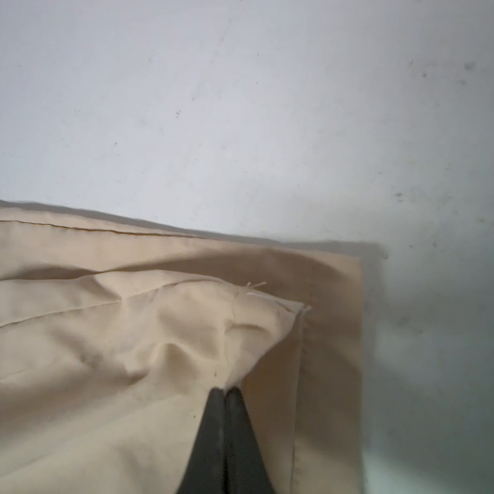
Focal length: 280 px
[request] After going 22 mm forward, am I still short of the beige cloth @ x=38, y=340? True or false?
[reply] true
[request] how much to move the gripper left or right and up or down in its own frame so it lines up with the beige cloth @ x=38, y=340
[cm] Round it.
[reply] 10 cm to the left and 2 cm down
